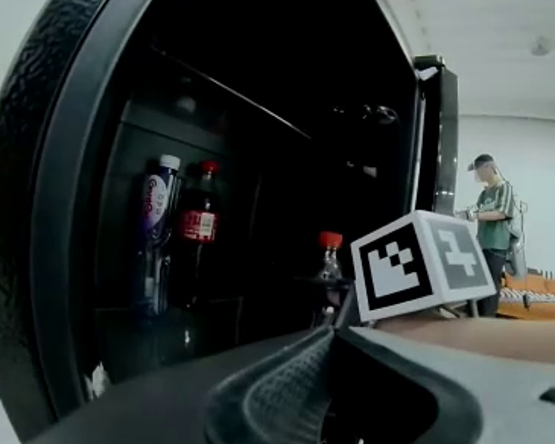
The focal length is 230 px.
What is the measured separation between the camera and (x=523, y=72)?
134.2 cm

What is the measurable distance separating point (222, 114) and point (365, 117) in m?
0.275

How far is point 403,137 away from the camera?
288 mm

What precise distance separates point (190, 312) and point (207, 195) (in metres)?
0.211

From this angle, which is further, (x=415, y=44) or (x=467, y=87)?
(x=467, y=87)

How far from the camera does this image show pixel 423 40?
1692mm

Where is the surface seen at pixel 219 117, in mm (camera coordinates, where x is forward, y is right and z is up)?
(428, -117, 198)

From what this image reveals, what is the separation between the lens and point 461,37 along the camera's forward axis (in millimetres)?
1431

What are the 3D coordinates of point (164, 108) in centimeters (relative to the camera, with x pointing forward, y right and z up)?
(35.8, -19.5, 18.4)

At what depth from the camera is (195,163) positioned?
0.417 meters

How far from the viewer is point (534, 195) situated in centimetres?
174.2

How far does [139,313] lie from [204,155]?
293 millimetres

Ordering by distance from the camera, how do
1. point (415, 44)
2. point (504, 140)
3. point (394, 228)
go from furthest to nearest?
point (504, 140)
point (415, 44)
point (394, 228)

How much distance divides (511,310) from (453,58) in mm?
2913

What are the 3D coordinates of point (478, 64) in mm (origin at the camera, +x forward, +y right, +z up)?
(1647, 2192, 1870)

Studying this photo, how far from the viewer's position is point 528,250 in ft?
5.789

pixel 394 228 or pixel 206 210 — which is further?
pixel 206 210

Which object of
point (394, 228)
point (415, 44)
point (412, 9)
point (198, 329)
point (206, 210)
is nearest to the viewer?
point (394, 228)

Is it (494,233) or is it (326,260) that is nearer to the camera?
(326,260)

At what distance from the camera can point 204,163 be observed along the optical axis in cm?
38.0

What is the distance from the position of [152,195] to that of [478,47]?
10.046 ft

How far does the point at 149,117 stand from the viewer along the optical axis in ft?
1.129

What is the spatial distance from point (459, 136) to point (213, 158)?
3.578m
